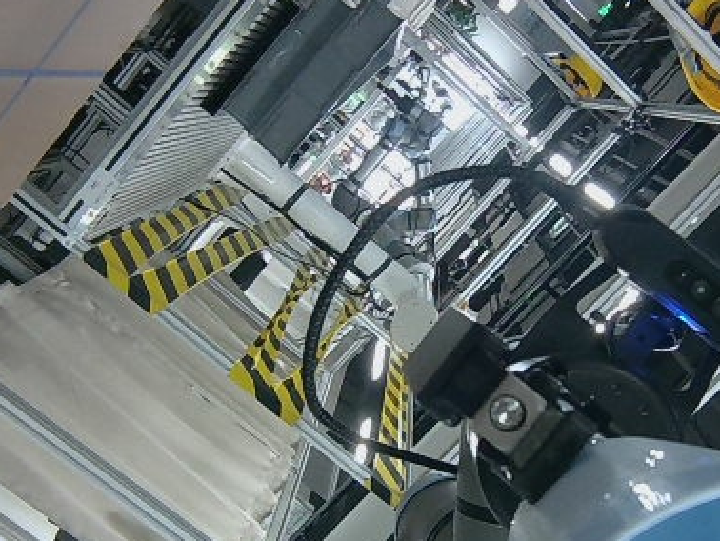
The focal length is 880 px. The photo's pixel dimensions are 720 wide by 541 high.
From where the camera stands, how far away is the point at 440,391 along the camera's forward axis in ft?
0.819

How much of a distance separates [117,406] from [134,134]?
121.9 cm

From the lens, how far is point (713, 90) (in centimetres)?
182.9

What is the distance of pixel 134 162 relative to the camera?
1883 mm

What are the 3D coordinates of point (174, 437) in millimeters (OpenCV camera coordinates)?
(-599, 542, 2896)

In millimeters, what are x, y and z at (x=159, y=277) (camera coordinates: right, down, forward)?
(-465, 18, 2120)

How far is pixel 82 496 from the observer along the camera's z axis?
2.314 metres

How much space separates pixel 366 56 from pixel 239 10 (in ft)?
0.934

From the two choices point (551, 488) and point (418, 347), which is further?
point (418, 347)

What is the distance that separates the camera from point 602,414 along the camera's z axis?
0.985 feet

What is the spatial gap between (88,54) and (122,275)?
92.3 centimetres

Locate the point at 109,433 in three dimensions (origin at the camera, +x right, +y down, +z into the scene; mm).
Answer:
(-749, 491, 2703)

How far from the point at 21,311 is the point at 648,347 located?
2777 millimetres

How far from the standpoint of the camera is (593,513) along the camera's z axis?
0.489 ft

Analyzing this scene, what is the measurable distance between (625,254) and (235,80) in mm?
1750

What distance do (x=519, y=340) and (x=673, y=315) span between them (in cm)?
6.1

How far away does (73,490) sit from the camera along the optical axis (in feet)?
7.540

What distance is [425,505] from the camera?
547mm

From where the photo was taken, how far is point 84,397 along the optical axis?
274.7 centimetres
